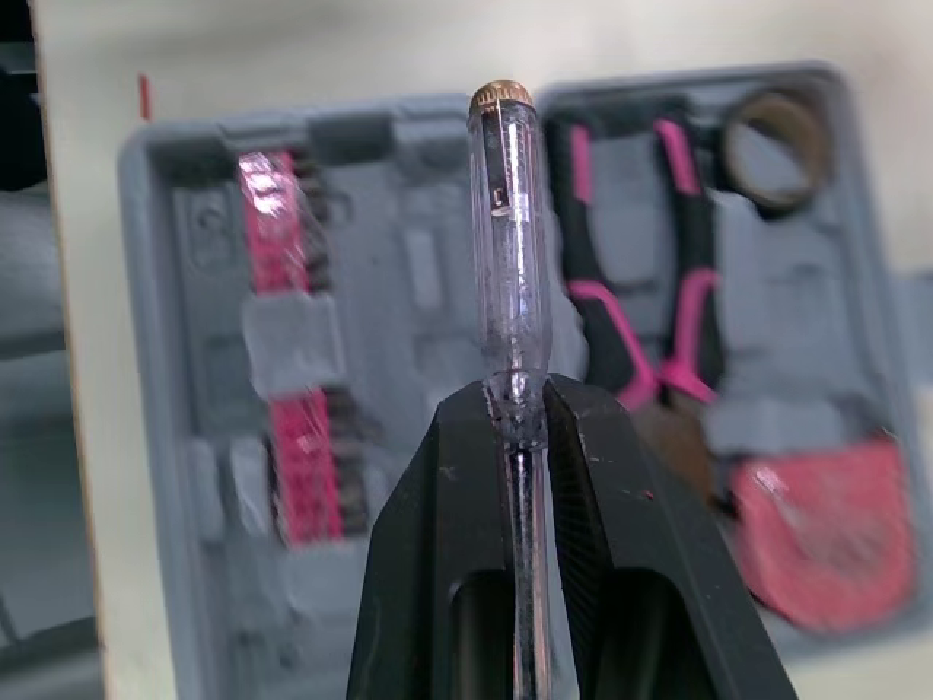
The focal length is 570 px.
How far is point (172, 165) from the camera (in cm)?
18.4
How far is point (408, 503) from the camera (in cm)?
7.0
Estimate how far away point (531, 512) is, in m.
0.091
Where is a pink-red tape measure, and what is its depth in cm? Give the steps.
Location: (824, 547)
Opposite edges: (812, 452), (836, 631)
Size in pixels = sqrt((836 - 812)**2 + (631 - 452)**2) = 181 px
Physical size ~ 5.7 cm
Depth = focal length * physical size / size in pixels = 570 * 5.7 / 181 = 18.0 cm
